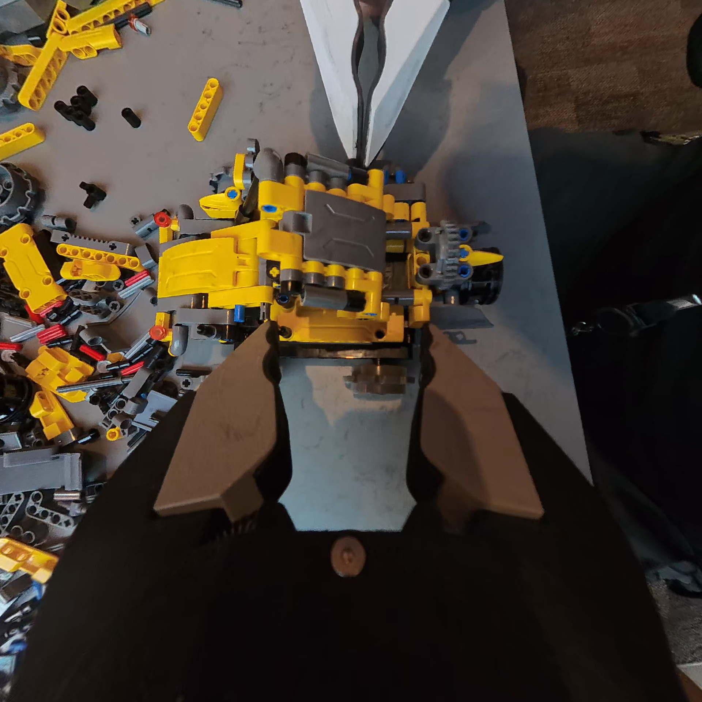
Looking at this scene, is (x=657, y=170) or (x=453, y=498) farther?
(x=657, y=170)

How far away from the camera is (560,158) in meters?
0.292

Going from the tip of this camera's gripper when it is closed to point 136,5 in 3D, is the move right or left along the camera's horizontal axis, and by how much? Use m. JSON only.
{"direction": "left", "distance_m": 0.149}

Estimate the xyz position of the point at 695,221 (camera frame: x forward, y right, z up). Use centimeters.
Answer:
(20.9, 24.5, 9.2)

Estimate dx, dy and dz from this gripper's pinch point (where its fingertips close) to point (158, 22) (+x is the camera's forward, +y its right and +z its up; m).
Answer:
(0.055, -0.135, 0.216)

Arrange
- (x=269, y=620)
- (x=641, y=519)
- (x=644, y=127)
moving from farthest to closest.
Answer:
(x=644, y=127)
(x=641, y=519)
(x=269, y=620)

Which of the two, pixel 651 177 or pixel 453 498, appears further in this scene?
pixel 651 177

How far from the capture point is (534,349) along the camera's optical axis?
18.6cm

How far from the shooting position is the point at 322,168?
10.8 centimetres

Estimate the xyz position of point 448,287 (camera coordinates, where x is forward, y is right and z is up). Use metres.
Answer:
(0.133, 0.044, 0.029)

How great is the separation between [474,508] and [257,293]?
111 mm

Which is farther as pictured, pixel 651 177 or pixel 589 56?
pixel 589 56

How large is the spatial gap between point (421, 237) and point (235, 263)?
85mm

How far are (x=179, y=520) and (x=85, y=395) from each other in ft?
0.608

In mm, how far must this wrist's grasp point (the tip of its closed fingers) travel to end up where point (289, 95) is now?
172

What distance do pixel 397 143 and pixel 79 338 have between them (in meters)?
0.244

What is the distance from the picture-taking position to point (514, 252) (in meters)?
0.190

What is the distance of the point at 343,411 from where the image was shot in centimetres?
18.7

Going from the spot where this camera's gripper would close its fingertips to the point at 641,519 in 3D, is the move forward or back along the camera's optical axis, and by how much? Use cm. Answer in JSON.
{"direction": "forward", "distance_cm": 10.5}

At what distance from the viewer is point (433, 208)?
0.636 ft

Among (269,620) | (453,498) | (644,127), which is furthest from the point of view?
(644,127)

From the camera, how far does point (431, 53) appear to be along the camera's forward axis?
201 millimetres

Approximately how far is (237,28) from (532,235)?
247 millimetres

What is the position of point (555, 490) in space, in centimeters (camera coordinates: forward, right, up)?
(6.4, 4.4, -3.0)

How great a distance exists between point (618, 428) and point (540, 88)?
3.732ft

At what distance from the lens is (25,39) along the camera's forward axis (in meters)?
0.208

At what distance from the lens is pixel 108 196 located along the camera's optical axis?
0.656ft
